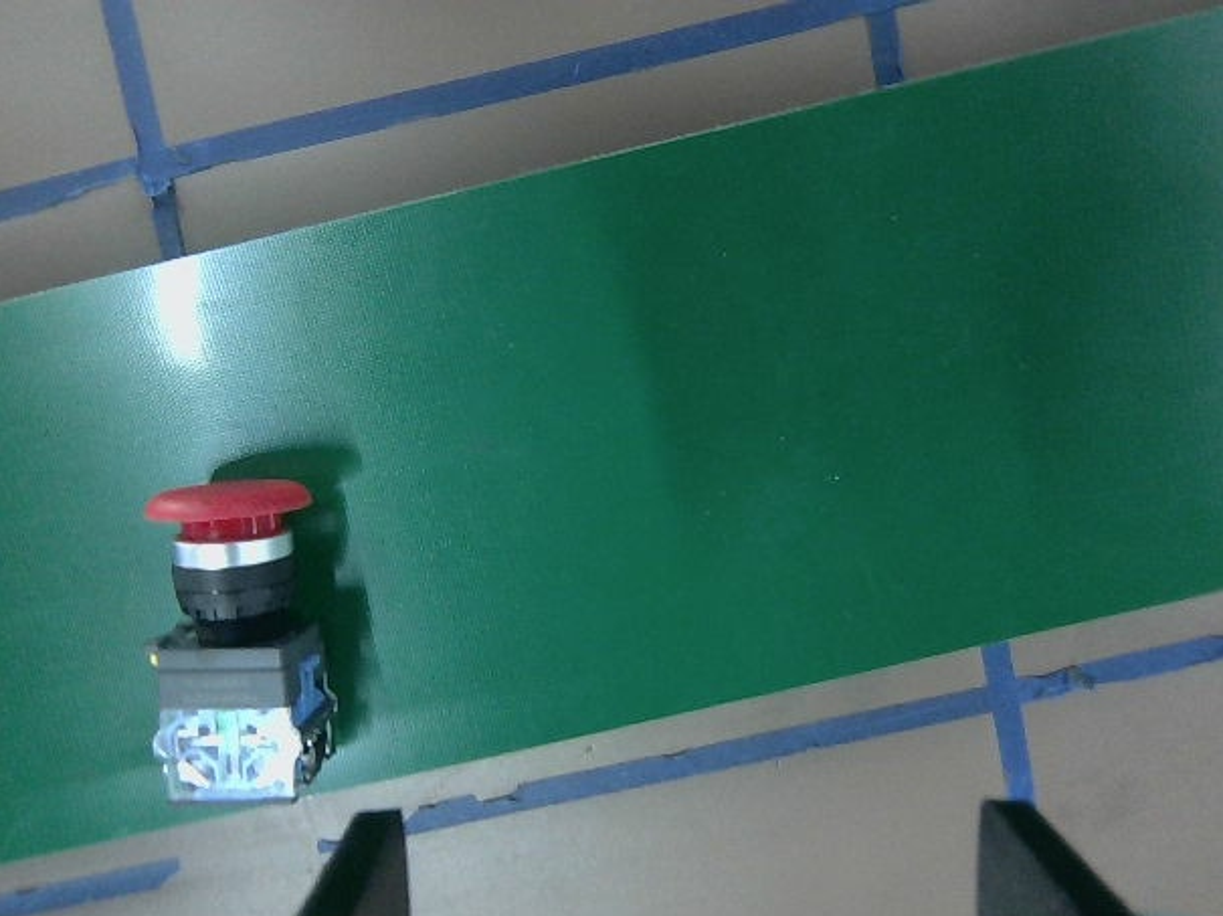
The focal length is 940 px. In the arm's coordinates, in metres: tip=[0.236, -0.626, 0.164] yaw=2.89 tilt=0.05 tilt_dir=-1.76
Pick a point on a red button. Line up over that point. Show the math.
Red button: pixel (219, 510)
Going straight down, the gripper lands at: (665, 682)
Gap right in the picture ≈ -0.111 m
Gap up in the picture ≈ 0.051 m
Picture right, in the arm's axes = (cos(yaw), sin(yaw)) = (cos(2.89), sin(2.89)) = (-0.969, 0.249)
Picture up, in the arm's axes = (-sin(yaw), cos(yaw)) = (-0.249, -0.969)
Move = gap right * picture right + gap up * picture up = -0.111 * (-0.969, 0.249) + 0.051 * (-0.249, -0.969) = (0.095, -0.077) m
Target = tip + move = (0.236, -0.626) + (0.095, -0.077) = (0.331, -0.703) m
Distance to move = sqrt(0.095^2 + (-0.077)^2) = 0.122 m
Lined up already (within 0.02 m)? 0.122 >= 0.02, so no
